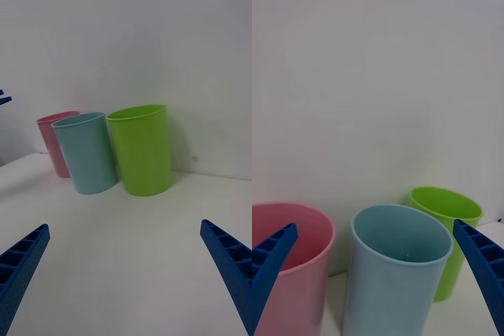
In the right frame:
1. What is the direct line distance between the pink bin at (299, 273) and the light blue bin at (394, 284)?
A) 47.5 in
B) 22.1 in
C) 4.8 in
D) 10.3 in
C
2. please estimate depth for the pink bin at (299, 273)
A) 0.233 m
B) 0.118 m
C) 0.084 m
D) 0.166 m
A
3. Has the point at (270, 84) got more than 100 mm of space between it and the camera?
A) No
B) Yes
B
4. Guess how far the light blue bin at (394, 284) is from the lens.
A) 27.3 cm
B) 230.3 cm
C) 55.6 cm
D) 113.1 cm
A
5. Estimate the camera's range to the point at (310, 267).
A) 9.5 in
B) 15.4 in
A
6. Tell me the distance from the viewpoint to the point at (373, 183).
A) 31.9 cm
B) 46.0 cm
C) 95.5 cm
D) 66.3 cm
B
